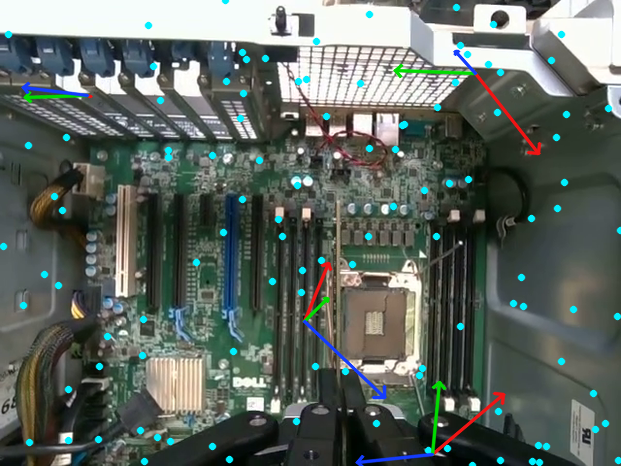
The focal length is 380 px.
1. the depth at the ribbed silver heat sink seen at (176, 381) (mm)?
Approximately 303 mm
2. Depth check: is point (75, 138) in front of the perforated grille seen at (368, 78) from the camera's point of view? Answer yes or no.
No
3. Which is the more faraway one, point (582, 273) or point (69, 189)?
Point (69, 189)
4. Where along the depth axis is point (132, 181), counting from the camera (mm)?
Approximately 308 mm
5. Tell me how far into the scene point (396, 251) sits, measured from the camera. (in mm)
Approximately 314 mm
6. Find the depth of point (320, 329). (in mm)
Approximately 310 mm
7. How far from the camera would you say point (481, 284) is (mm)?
Approximately 314 mm
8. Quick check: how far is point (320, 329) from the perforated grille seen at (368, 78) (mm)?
Approximately 191 mm
